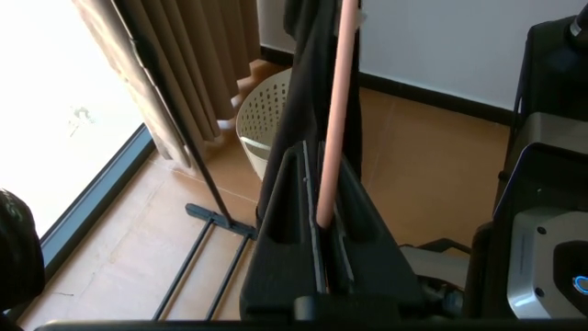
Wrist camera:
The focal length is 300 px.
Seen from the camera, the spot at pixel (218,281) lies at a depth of 1059 millimeters.
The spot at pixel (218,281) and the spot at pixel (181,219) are 298 millimeters apart.
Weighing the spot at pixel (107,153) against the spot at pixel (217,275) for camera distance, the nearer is the spot at pixel (217,275).
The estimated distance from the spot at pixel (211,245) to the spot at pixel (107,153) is 665 millimeters.
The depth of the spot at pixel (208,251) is 1117 millimeters.
